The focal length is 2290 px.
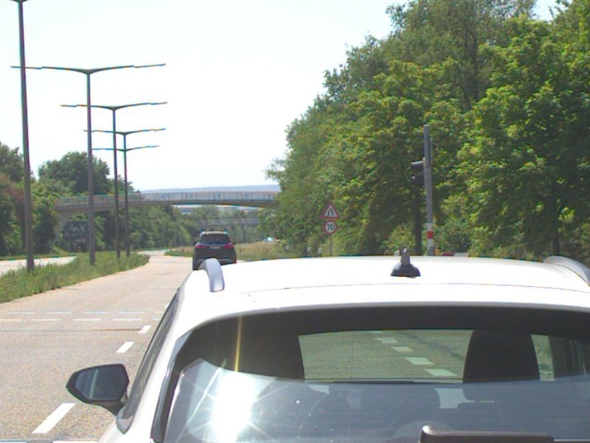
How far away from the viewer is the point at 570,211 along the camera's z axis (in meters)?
64.3

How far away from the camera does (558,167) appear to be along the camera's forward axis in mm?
63468

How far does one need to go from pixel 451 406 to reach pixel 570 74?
60.4 m

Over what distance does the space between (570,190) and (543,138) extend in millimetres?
1767

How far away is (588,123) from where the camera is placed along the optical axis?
63857mm

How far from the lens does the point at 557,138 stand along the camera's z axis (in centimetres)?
6530

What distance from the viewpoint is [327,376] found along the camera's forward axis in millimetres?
4890

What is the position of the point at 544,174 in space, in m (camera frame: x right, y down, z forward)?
(6.88, -1.29, 63.51)

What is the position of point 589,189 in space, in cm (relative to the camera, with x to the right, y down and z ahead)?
(821, -90, 6406)

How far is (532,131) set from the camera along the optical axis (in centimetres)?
6669

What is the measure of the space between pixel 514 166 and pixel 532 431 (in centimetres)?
5953

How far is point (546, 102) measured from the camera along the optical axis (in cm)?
6566

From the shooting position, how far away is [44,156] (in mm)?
69961

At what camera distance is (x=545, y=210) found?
6729 centimetres

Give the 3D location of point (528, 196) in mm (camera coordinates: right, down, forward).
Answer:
(6636, -709, 65234)
